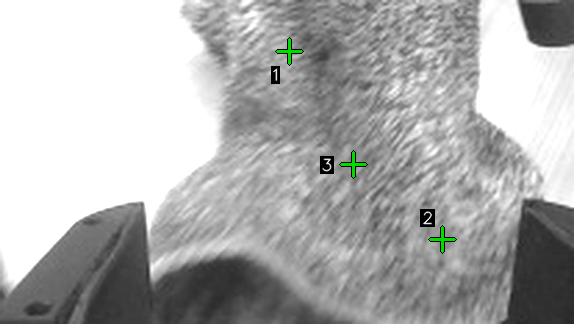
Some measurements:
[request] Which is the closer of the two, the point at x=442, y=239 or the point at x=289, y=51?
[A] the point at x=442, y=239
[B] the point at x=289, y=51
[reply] [A]
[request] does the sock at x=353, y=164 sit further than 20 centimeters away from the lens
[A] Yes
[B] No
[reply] [B]
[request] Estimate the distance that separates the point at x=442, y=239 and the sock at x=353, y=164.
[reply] 2.7 centimeters
